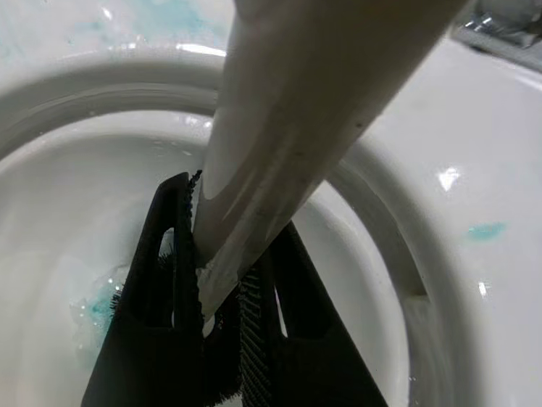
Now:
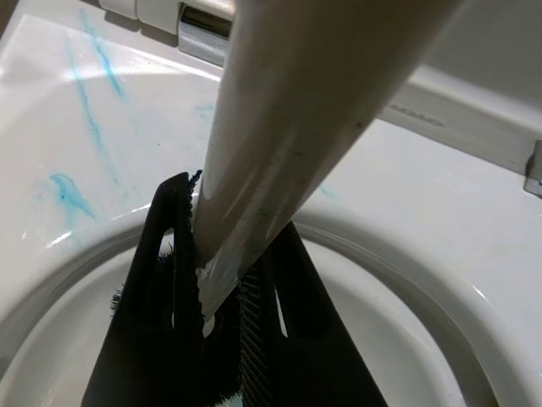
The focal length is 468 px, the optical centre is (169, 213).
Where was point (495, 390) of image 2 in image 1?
[419, 267]
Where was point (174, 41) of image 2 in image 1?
out of view
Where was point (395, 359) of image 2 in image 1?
[326, 252]
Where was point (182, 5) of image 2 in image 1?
out of view
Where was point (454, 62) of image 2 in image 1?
out of view
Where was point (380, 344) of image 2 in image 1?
[310, 237]
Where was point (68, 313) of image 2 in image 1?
out of view
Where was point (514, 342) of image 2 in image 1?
[434, 204]
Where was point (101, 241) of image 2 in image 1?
out of view
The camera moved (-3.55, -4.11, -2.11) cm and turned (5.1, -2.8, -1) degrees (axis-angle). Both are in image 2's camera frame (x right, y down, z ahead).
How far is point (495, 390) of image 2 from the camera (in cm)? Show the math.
Match in image 1: (419, 267)
Lens distortion: too large to triangulate
Depth by eye ≈ 22.4 cm
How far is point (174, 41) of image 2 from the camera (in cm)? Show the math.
Match in image 1: out of view, so can't triangulate
Depth by eye ≈ 22.5 cm
